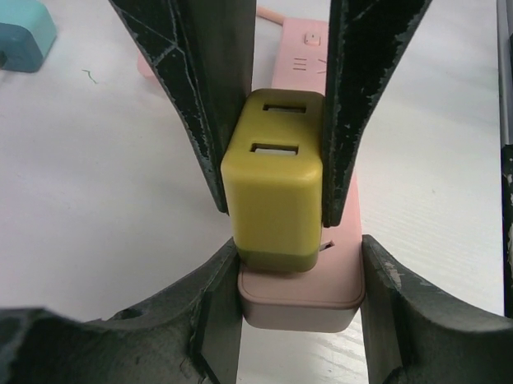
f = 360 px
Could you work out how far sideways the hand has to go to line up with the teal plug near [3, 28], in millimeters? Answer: 188 millimeters to the left
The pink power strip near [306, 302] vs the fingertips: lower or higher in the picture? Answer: lower
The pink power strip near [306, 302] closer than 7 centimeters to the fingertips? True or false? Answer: true
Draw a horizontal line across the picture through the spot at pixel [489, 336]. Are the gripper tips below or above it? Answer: above
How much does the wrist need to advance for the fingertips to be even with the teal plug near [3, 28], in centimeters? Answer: roughly 14.3 centimeters
